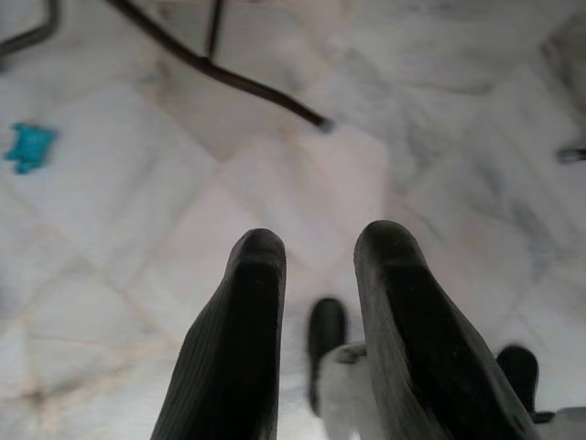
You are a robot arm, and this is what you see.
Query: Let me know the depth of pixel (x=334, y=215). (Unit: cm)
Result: Around 67.4 cm
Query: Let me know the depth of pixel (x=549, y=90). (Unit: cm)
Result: Around 84.1 cm
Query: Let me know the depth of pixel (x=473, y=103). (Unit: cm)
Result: Around 80.2 cm
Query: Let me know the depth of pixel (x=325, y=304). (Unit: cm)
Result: Around 65.3 cm
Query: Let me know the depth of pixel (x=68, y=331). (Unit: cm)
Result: Around 63.9 cm
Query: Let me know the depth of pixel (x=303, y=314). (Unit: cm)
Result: Around 65.7 cm
